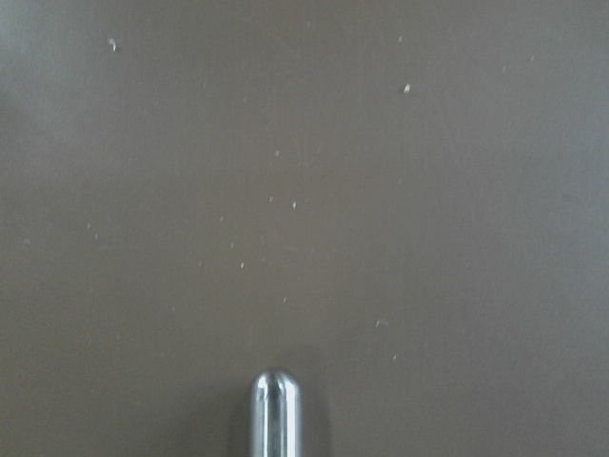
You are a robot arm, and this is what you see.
**Report the depth value at pixel (481, 351). Report lengths in centimeters.**
~24.1 centimetres

**checking depth order, pixel (94, 52) or pixel (395, 301) nearer the camera?**
Pixel (395, 301)

**Looking at this photo, what's the depth of pixel (551, 52), in centimeters?**
~30.7 centimetres

**In the actual world, pixel (383, 442) is how far from pixel (249, 300), in centimeters?**
~10.1 centimetres

**Which of these is closer to the viewer: pixel (383, 442) or pixel (567, 234)?**
Pixel (383, 442)

**i need the depth for pixel (249, 300)
Report lengths in centimeters.**
~24.5 centimetres

